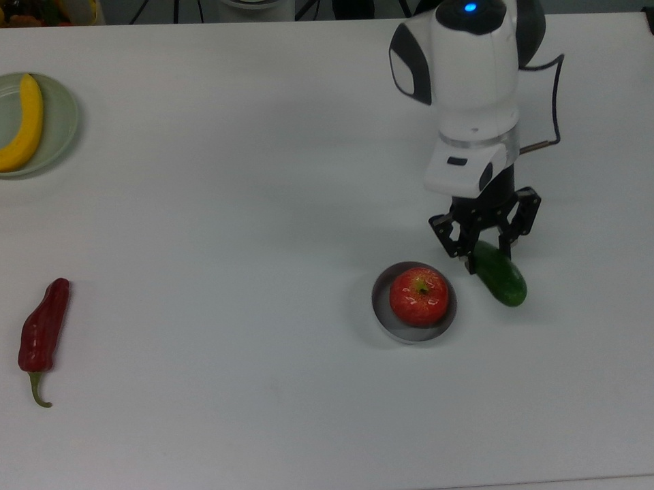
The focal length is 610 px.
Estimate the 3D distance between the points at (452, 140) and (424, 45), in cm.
10.7
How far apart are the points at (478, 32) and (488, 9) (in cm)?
3.1
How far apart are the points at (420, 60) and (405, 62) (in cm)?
2.0
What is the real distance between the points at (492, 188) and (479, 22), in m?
0.197
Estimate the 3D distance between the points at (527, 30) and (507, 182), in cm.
17.2
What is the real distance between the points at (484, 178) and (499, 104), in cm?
7.9
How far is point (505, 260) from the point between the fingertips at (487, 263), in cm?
2.4
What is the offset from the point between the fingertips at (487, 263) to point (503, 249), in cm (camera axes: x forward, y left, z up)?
-1.7, -1.7, 1.9
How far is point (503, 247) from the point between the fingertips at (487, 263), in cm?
3.4
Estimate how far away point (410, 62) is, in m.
0.673
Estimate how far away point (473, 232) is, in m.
0.772
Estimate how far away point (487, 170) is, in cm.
65.9
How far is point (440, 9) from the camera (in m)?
0.618
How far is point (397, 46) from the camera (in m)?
0.696
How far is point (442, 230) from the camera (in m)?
0.765
